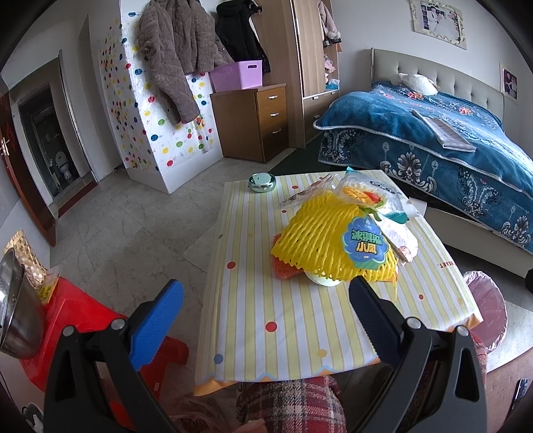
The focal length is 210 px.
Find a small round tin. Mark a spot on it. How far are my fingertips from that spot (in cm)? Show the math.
Where the fingertips would meet: at (265, 278), depth ≈ 13.1 cm
Small round tin: at (262, 182), depth ≈ 48.4 cm
Ahead = object depth − fingertip depth = 48.4 − 13.1 = 35.3 cm
Right of the fingertips ≈ -0.9 cm
Down from the fingertips ≈ -13.7 cm
Total distance = √(ahead² + right² + down²) = √(35.3² + (-0.9)² + (-13.7)²) = 37.9 cm
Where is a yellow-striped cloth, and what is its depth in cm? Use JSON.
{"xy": [266, 299], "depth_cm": 28.3}
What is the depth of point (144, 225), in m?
1.161
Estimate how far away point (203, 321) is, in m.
0.285
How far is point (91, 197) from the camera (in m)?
1.728
